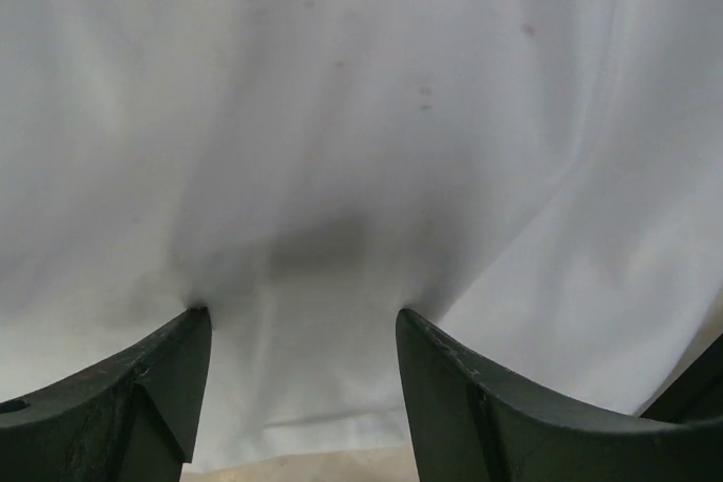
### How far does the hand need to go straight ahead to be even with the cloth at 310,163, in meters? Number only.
0.040

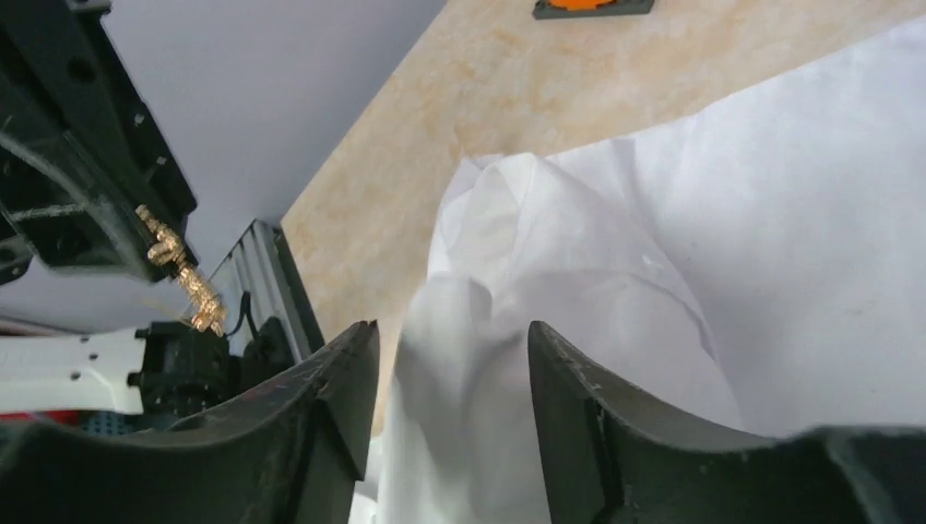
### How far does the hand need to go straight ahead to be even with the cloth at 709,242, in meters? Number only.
0.124

